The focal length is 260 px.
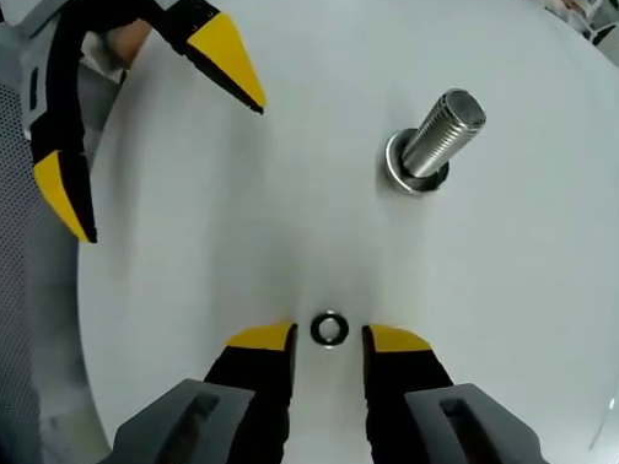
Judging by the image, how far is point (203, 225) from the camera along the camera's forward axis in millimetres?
134

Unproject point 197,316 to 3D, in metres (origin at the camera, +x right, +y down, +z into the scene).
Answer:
(-0.061, 0.047, 0.128)

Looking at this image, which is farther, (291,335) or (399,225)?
(399,225)

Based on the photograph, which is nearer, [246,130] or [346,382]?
[346,382]

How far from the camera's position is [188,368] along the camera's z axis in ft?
0.405

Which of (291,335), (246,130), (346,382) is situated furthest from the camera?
(246,130)

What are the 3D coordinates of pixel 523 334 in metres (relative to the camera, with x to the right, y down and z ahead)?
(0.139, 0.071, 0.118)

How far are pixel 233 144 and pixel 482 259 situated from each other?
15.9 centimetres

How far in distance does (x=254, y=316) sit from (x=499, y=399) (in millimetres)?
171

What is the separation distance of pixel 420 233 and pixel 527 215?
0.283 ft

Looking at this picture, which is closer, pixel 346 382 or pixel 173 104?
pixel 346 382

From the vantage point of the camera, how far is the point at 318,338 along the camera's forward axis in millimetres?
123

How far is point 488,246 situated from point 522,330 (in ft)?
0.221

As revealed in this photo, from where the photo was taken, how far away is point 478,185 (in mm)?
132

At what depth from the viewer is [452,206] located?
0.131 meters

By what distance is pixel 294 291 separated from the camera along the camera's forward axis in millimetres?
128

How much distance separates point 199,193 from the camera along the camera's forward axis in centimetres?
13.7

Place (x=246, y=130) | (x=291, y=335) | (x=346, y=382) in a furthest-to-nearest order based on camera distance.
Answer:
(x=246, y=130) → (x=346, y=382) → (x=291, y=335)

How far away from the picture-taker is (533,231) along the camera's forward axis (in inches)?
4.99

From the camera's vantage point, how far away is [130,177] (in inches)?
5.52

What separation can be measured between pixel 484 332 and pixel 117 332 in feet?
0.748

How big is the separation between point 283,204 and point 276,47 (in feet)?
0.386

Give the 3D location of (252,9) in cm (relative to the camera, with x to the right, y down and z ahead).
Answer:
(-5.2, -19.0, 15.9)
